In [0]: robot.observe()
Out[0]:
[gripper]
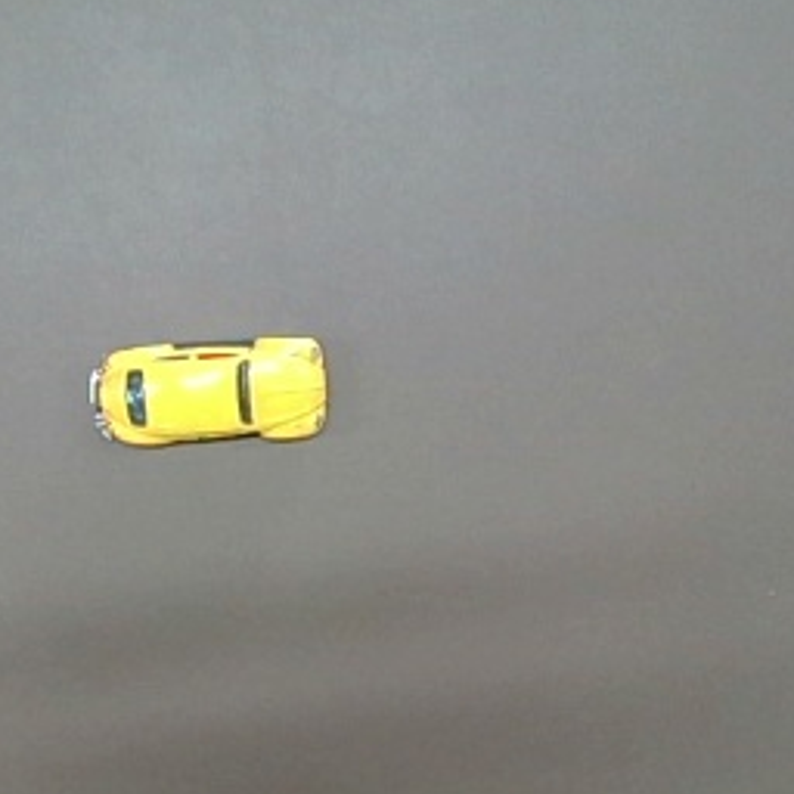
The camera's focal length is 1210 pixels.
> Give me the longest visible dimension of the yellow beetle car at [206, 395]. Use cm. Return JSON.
{"value_cm": 11.0}
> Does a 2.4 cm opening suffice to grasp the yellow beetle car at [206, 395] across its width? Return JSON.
{"value": false}
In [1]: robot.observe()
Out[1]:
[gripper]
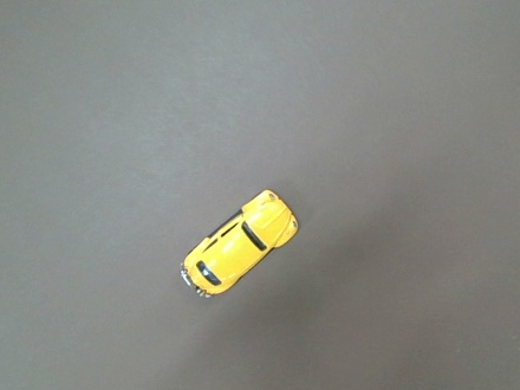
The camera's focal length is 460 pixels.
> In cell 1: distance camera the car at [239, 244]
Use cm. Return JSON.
{"value_cm": 39.1}
